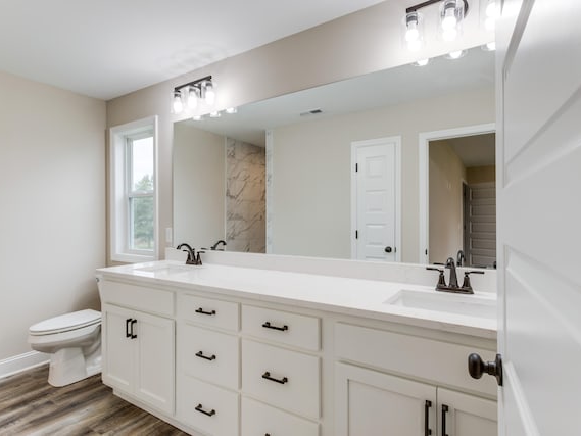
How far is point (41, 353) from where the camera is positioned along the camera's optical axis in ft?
9.10

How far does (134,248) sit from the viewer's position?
10.2ft

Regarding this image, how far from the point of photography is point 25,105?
8.79 feet

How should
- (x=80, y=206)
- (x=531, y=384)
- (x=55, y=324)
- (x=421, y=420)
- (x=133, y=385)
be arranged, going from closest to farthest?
(x=531, y=384), (x=421, y=420), (x=133, y=385), (x=55, y=324), (x=80, y=206)

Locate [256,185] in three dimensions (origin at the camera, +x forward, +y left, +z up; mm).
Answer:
(2256, 234, 229)

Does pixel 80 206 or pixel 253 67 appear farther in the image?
pixel 80 206

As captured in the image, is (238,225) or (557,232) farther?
(238,225)

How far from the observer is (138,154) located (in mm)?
3087

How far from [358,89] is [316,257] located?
3.34 ft

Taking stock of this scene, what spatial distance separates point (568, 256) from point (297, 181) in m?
1.82

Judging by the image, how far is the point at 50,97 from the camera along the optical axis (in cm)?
283

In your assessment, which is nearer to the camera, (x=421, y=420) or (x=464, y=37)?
(x=421, y=420)

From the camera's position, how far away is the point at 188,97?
249 cm

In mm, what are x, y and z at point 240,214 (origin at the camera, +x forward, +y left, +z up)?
(2356, 364, 23)

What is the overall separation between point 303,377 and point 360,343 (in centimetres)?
31

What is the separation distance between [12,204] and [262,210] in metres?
2.05

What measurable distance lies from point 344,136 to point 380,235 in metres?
0.62

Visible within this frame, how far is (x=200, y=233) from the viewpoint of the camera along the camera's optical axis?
2557mm

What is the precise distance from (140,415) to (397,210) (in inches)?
79.3

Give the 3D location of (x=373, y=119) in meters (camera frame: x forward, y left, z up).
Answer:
(1.78, -0.46, 0.55)

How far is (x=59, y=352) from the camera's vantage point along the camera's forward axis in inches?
96.2

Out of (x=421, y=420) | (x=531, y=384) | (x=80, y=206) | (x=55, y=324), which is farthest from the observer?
(x=80, y=206)

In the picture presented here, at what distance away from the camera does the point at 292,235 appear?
6.88 ft
